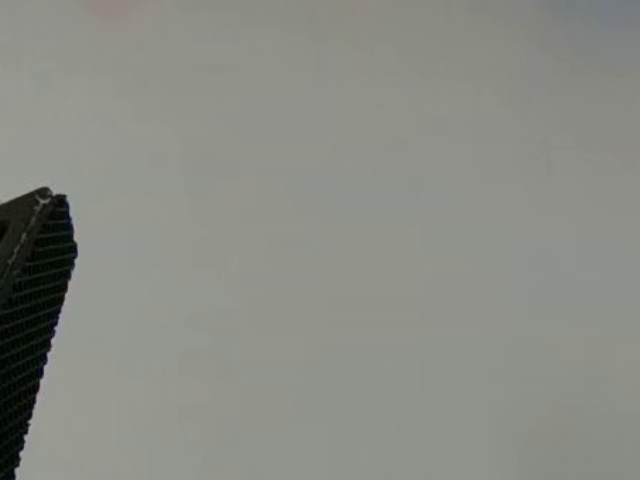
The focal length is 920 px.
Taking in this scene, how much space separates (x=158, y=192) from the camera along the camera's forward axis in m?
0.376

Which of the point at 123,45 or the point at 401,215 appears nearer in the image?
the point at 401,215

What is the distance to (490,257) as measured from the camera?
337 millimetres

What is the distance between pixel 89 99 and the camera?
0.439 meters

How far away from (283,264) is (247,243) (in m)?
0.019

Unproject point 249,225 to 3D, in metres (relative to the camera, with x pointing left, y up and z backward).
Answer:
(0.027, 0.006, -0.358)

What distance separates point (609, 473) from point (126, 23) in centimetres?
35.8

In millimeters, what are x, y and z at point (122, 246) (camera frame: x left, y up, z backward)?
(75, -2, -350)

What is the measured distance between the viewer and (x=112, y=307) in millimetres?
324

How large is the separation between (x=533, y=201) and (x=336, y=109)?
107mm

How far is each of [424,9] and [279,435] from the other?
0.303m

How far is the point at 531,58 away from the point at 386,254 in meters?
0.169

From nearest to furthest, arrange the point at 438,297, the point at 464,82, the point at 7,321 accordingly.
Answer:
the point at 7,321
the point at 438,297
the point at 464,82

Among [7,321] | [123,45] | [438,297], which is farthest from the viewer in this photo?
[123,45]

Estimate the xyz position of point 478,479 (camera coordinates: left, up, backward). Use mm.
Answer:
(-45, -68, -260)

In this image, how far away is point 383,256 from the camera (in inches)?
13.36

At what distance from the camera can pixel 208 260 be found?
34.2 cm

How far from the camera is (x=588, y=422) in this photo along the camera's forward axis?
0.899 ft

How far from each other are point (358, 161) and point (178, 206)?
78 mm

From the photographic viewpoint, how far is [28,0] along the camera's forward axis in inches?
20.90

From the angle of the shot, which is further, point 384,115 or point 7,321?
point 384,115

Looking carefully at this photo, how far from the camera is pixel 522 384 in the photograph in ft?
0.943

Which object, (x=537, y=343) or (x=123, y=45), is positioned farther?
(x=123, y=45)
